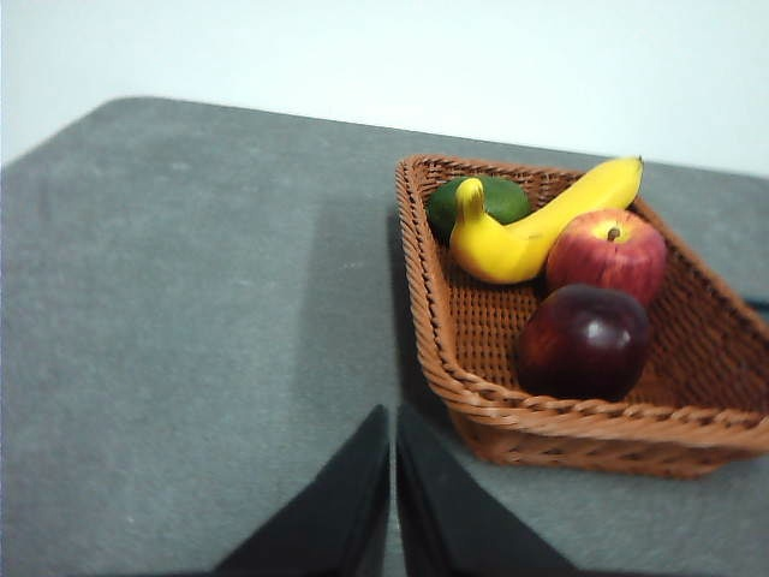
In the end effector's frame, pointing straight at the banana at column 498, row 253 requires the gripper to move down.
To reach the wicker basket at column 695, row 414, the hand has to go right.
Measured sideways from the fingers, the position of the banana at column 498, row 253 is 66 mm right.
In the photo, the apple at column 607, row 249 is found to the right of the gripper.
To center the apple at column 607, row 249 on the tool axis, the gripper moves 126 mm right and 21 mm down.
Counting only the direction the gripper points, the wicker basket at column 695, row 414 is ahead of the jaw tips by 86 mm.
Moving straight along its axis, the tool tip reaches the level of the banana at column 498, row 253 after 230 mm.
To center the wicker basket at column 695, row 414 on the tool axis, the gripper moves 121 mm right and 54 mm down.
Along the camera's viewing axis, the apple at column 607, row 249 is 325 mm out.
